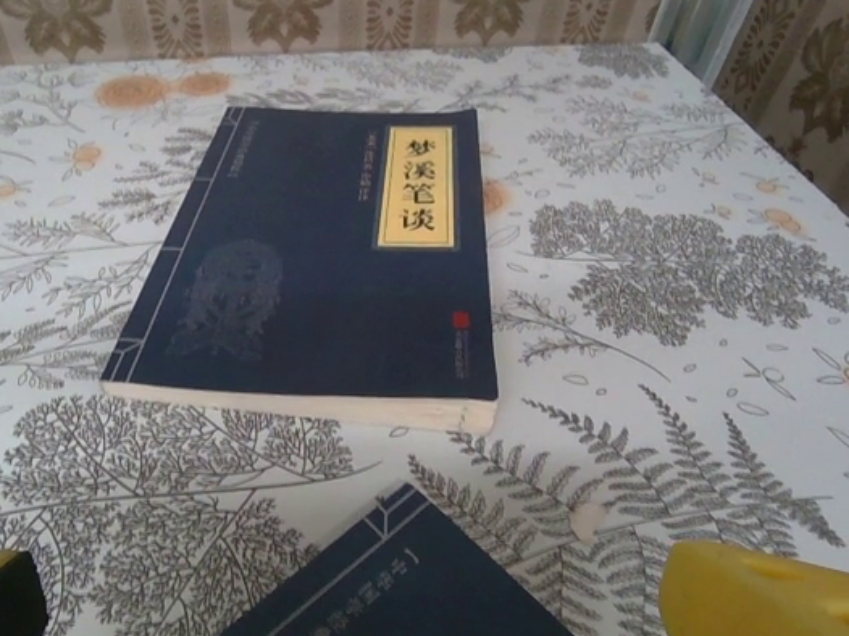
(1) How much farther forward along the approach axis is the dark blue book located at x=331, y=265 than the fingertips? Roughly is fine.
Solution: 0.17 m
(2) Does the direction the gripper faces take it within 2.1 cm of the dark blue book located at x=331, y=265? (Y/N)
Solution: Y
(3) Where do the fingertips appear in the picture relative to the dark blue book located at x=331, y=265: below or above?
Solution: below
